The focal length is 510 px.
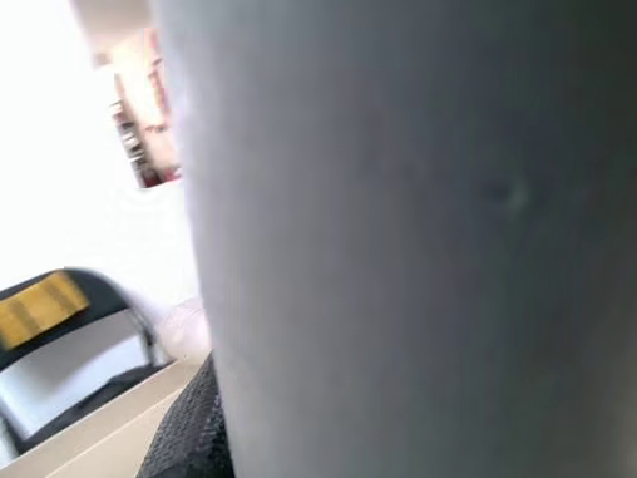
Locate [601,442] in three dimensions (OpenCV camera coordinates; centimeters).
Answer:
(3.0, 2.2, 5.2)

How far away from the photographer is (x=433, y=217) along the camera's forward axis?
43 millimetres

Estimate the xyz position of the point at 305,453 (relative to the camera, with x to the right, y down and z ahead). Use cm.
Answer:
(-0.1, 2.4, 5.7)

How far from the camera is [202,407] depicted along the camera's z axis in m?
0.069

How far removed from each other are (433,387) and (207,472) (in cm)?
3.1

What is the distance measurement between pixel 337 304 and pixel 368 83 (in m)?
0.020

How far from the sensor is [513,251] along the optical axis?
0.141 feet

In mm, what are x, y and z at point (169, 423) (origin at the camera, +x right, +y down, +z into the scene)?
(-20, 25, 69)

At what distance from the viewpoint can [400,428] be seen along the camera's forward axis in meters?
0.051

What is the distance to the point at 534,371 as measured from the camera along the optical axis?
0.047 meters

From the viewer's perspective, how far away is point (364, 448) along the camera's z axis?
54mm

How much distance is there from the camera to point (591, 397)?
49mm

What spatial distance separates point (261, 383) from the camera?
5.6 centimetres

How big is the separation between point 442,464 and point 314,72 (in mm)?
41

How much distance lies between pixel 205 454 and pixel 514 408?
0.037m

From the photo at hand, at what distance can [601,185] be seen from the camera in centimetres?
4.0

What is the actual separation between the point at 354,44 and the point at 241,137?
0.53 inches

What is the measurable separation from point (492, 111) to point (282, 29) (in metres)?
0.018
